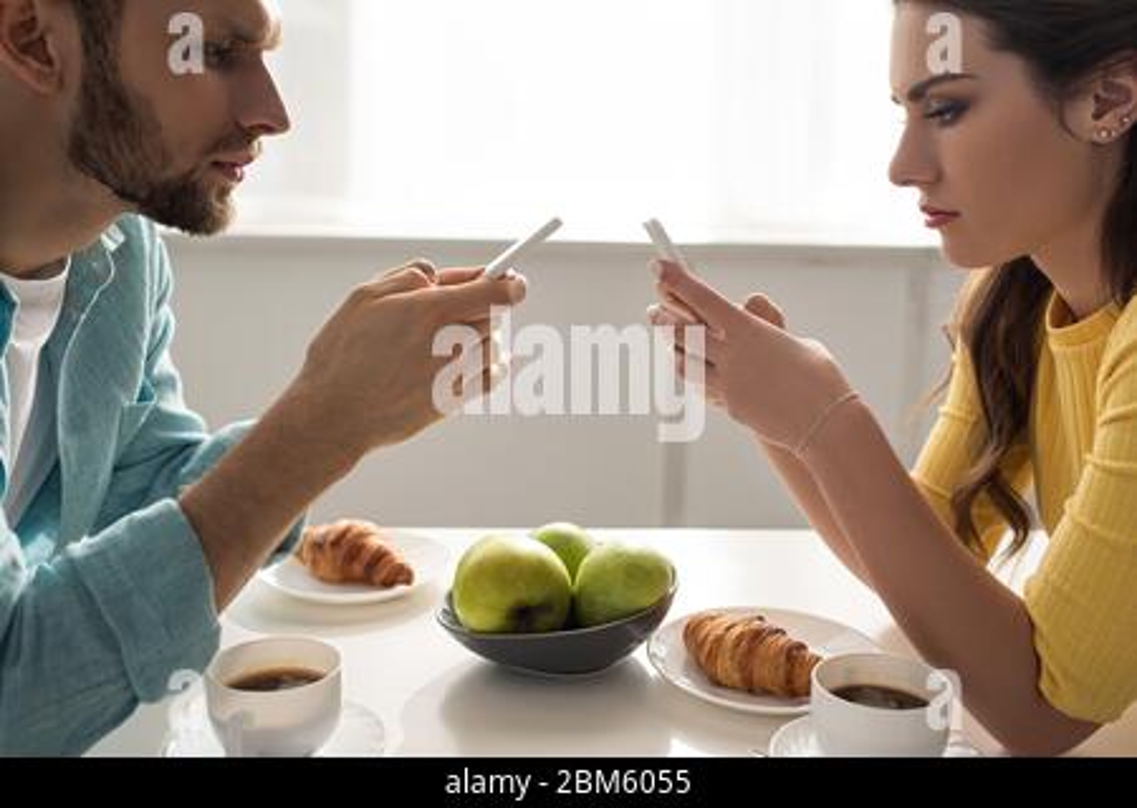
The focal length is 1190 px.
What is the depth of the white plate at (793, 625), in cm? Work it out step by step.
Edge pixels: (646, 649), (880, 649)
True size ≈ 19.2 cm
Size in the image = 880 - 646 = 234 px
Depth = focal length × true size / size in the image = 1190 × 19.2 / 234 = 97.6 cm
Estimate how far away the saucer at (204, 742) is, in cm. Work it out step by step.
Edge pixels: (169, 733), (386, 731)
True size ≈ 15.3 cm
Size in the image = √((386 - 169)² + (733 - 731)²) = 217 px
Depth = focal length × true size / size in the image = 1190 × 15.3 / 217 = 83.9 cm
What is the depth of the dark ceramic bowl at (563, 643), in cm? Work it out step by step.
Edge pixels: (438, 619), (665, 618)
True size ≈ 17.6 cm
Size in the image = √((665 - 438)² + (619 - 618)²) = 227 px
Depth = focal length × true size / size in the image = 1190 × 17.6 / 227 = 92.3 cm
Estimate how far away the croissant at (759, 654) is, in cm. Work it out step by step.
Edge pixels: (681, 633), (814, 666)
True size ≈ 10.6 cm
Size in the image = √((814 - 681)² + (666 - 633)²) = 137 px
Depth = focal length × true size / size in the image = 1190 × 10.6 / 137 = 92.1 cm
